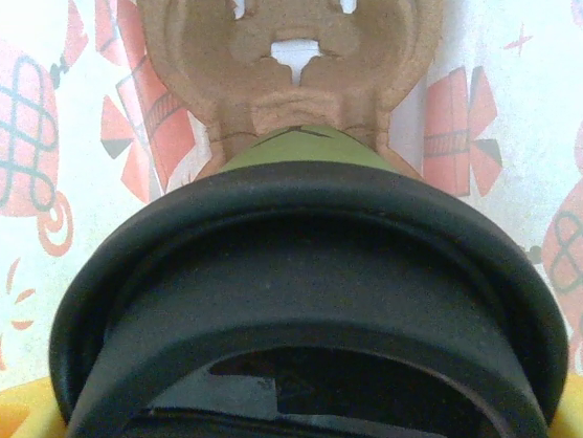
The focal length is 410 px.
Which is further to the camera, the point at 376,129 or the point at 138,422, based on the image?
the point at 376,129

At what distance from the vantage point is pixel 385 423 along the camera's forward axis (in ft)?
0.208

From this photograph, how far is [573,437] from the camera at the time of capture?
0.199 ft

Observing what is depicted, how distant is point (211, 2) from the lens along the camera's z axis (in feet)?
0.497

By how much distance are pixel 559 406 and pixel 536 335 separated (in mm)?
13

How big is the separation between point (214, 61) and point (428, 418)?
141mm

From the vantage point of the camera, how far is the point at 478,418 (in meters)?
0.062

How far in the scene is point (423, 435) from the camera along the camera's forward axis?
0.065 metres

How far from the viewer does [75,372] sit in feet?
0.223

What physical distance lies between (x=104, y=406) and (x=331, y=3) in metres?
0.153

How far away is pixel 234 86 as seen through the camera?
16.0cm

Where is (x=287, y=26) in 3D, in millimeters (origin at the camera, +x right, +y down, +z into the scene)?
(-2, -74, 160)

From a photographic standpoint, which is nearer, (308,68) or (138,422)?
(138,422)

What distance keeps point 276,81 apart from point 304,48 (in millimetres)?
17

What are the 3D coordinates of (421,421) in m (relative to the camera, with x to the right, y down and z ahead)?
(0.021, 0.032, 0.064)

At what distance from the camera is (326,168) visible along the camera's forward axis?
0.058 metres

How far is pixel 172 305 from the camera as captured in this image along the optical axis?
0.055 metres

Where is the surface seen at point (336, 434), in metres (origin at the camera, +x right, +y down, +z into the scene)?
(0.007, 0.034, 0.063)

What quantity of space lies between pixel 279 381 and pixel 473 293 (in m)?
0.032

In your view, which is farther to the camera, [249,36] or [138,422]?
[249,36]
